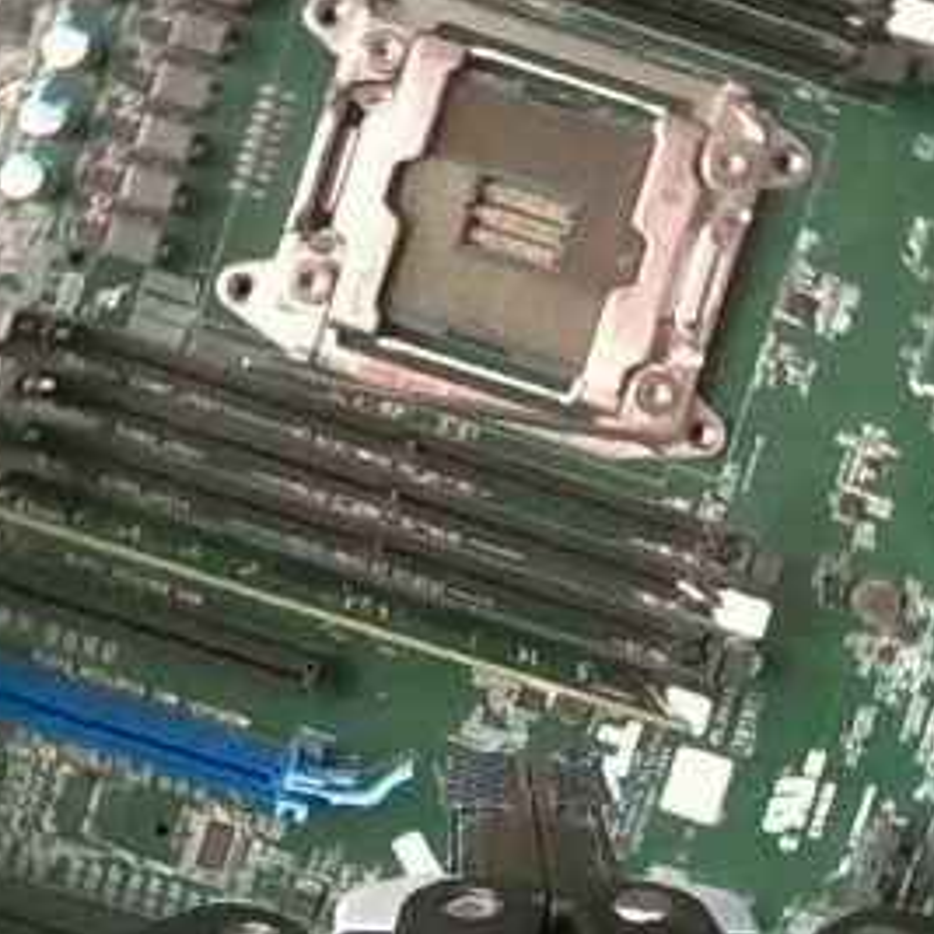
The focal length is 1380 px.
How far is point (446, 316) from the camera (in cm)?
26.7
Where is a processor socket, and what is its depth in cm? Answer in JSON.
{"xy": [522, 208], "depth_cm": 26.9}
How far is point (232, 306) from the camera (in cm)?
26.8
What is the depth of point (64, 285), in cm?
26.9
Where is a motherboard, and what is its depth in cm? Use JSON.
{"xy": [372, 285], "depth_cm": 26.4}
